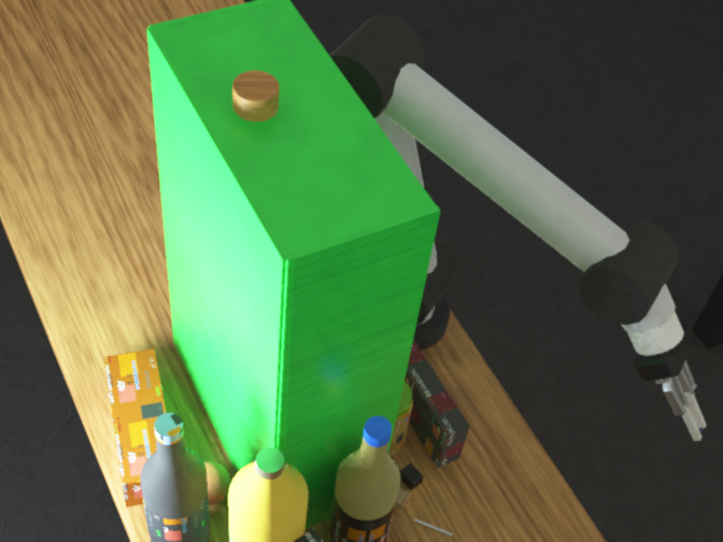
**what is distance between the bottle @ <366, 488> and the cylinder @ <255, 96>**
0.48 m.

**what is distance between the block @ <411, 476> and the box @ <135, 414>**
0.38 m.

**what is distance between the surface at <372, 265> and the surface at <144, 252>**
0.76 m.

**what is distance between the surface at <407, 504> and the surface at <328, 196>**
0.60 m.

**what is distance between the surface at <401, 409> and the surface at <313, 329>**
0.39 m.

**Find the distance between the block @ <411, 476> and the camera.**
1.47 m.

